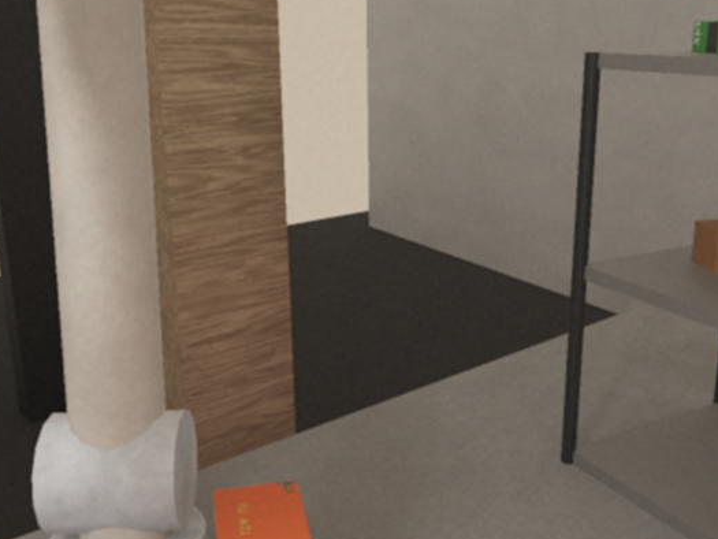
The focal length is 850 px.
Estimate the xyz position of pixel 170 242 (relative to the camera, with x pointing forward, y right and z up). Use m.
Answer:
(1.569, -0.340, 0.048)

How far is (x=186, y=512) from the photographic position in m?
0.786

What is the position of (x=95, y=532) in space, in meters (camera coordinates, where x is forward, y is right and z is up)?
(0.761, -0.230, -0.231)

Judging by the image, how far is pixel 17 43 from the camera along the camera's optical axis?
271.5cm

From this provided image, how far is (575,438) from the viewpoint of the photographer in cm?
96.2

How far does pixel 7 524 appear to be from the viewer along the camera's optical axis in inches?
94.37

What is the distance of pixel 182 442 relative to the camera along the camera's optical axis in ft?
2.538

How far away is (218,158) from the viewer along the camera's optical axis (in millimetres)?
1582

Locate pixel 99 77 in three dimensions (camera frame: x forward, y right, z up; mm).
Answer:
(697, -206, 153)

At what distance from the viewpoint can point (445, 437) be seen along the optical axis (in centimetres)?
104.4

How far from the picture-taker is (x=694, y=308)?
2.545ft

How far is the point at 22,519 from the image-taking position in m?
2.421
